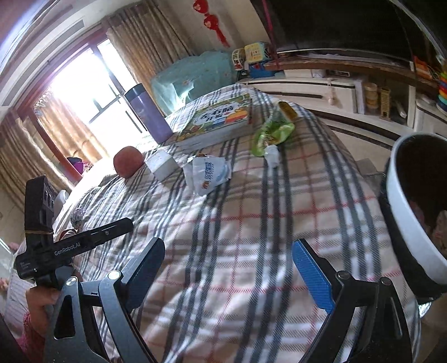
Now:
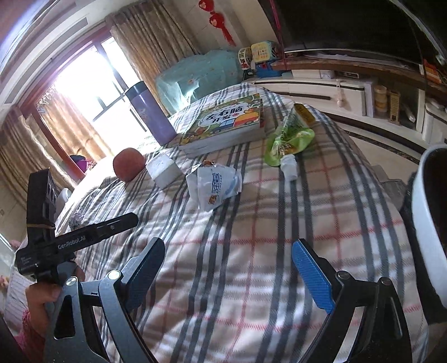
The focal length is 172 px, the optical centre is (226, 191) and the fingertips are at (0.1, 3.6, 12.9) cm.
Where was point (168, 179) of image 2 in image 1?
[166, 172]
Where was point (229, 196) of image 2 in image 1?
[220, 183]
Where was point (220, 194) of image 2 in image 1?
[212, 180]
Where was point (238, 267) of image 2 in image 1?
[228, 240]
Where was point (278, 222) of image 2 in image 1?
[262, 201]
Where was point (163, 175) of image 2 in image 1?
[161, 169]
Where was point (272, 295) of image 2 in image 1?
[257, 262]
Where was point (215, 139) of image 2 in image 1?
[208, 135]
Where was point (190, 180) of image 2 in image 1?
[186, 169]
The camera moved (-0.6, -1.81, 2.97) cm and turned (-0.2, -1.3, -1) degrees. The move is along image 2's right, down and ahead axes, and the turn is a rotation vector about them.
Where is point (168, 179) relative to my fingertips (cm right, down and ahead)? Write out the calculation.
In image 1: (166, 172)
Lens distortion: small
Without the rotation = (166, 172) rotated by (0.2, 1.3, 1) degrees = (171, 171)
Parallax in y = 171 − 179 = -8 px, too small to triangulate
Depth by eye ≈ 28.7 cm
Right of the camera ≈ -10.1 cm
Down from the camera ≈ -2.1 cm
From the fingertips = (right, down, depth) − fingertips = (-10.1, -2.1, 28.7) − (0.1, 3.6, 12.9) = (-10.2, -5.7, 15.8) cm
Between the fingers? no
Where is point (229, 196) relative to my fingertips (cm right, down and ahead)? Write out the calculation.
In image 1: (220, 183)
Lens distortion: small
Without the rotation = (220, 183) rotated by (0.2, 1.3, 1) degrees = (224, 182)
Parallax in y = 182 − 196 = -14 px
Pixels from centre = 182 − 191 = -9 px
Depth = (focal length × move down − pixels from centre × move ahead) ÷ parallax = (172 × (-1.81) − (-9) × 2.97) ÷ (-14) = (-311.32 − (-26.73)) ÷ (-14) = -284.59 ÷ (-14) = 20.3 cm
Right of the camera = (x − centre x) × depth ÷ focal length = (229 − 226) × 20.3 ÷ 172 = 0.4 cm
Down from the camera = (y − centre y) × depth ÷ focal length = (196 − 191) × 20.3 ÷ 172 = 0.6 cm
From the fingertips = (right, down, depth) − fingertips = (0.4, 0.6, 20.3) − (0.1, 3.6, 12.9) = (0.3, -3.0, 7.4) cm
Between the fingers? no
